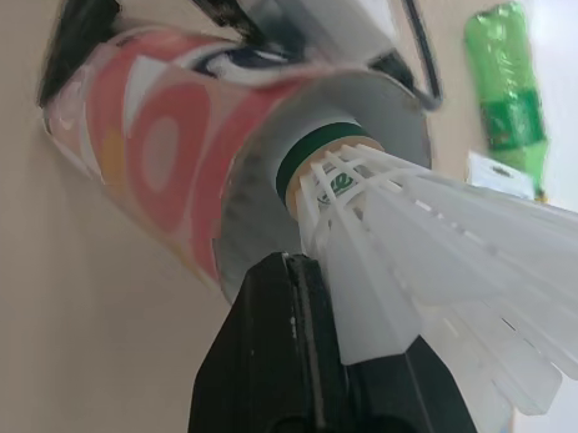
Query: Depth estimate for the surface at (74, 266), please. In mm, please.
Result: The depth is 216mm.
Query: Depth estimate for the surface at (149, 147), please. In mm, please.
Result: The depth is 131mm.
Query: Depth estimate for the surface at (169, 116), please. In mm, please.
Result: The depth is 124mm.
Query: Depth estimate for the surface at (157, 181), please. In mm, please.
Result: The depth is 128mm.
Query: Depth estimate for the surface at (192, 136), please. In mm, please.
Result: The depth is 115mm.
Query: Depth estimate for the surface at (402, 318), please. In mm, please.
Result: The depth is 65mm.
